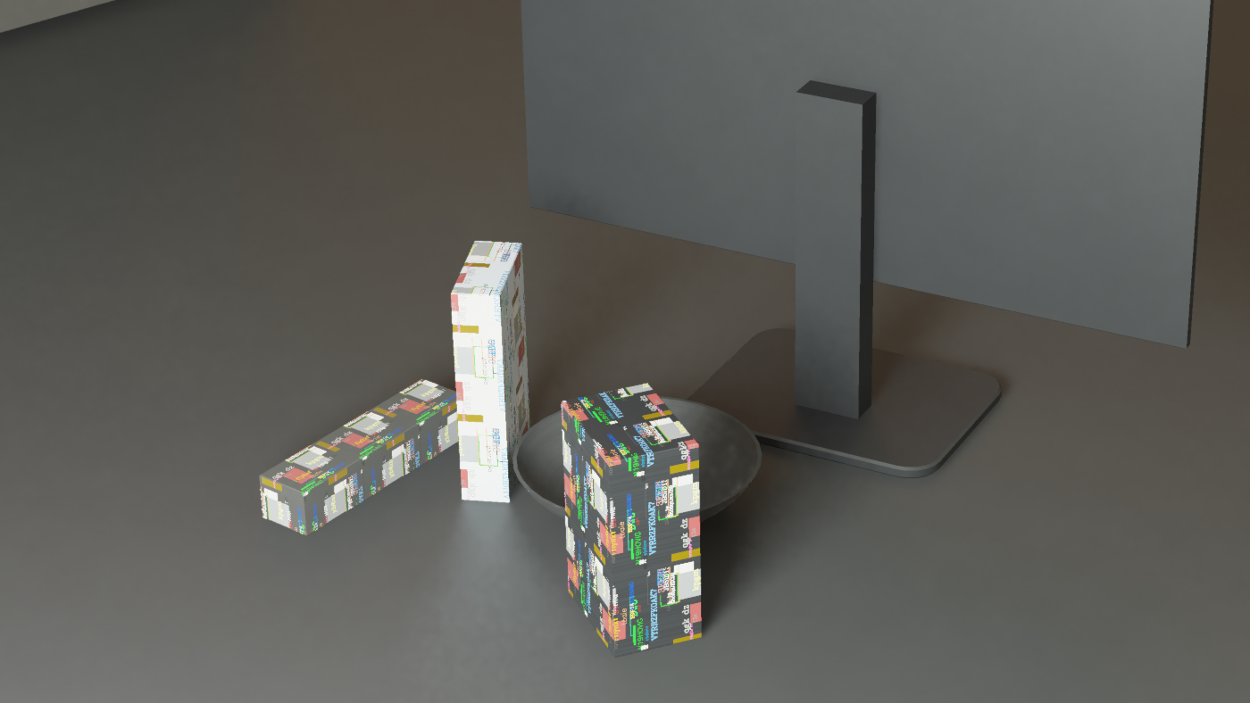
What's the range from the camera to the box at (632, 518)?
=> 219 cm
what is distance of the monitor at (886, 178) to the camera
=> 243 cm
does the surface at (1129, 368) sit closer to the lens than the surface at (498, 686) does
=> no
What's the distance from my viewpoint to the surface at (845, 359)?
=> 249 cm
